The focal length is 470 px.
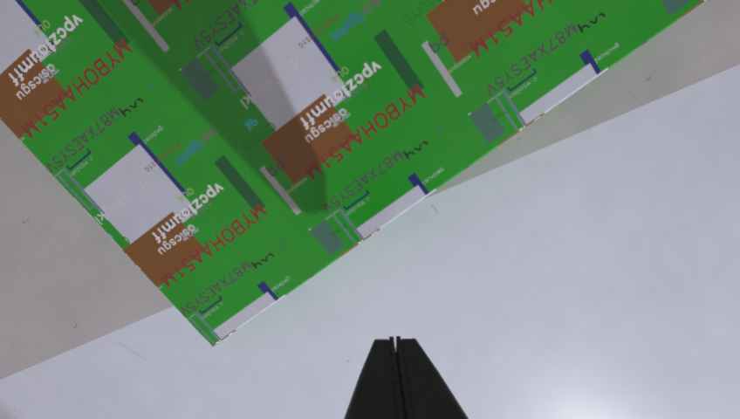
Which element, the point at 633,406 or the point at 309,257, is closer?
the point at 309,257

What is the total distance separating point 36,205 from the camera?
19.7 cm

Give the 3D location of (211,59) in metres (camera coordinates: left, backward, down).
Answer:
(0.054, -0.160, -0.051)

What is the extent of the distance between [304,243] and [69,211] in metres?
0.105

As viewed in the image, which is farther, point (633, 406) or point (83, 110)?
point (633, 406)

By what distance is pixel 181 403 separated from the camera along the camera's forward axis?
0.224 metres

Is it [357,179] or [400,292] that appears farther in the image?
[400,292]

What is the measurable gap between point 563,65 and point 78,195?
179mm

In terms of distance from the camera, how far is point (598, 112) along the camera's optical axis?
0.187 metres

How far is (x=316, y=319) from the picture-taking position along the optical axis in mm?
212

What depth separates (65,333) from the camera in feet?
0.700

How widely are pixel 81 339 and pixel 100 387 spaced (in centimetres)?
2.6

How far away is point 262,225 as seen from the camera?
0.576 feet

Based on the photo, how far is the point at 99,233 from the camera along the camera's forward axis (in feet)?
0.658

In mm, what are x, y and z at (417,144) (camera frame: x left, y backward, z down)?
(-17, -167, -23)

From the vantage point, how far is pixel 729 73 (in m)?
0.183

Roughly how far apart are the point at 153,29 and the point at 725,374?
11.11 inches

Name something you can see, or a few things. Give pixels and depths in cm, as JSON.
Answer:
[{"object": "box", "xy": [284, 119], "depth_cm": 16.5}]
